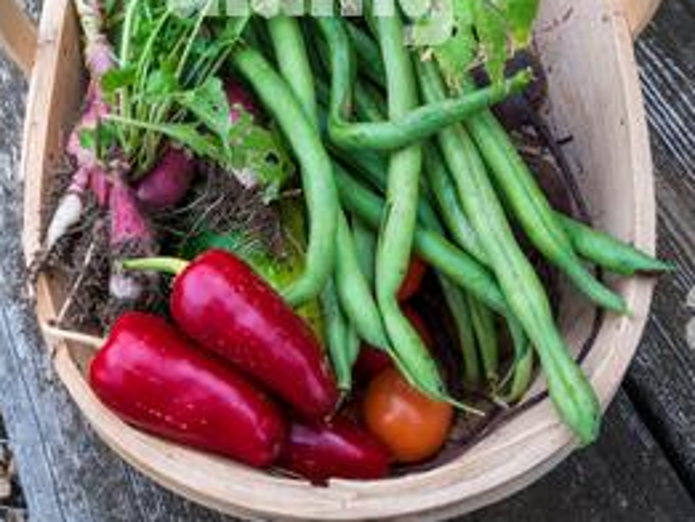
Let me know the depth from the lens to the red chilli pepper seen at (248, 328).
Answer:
751 mm
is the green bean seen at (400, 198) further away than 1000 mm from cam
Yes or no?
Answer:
No
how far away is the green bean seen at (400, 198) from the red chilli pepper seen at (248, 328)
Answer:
89 mm
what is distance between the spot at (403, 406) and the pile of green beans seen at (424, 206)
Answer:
90 mm
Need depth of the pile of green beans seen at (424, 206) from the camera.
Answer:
816 mm
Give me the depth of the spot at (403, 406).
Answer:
780 mm
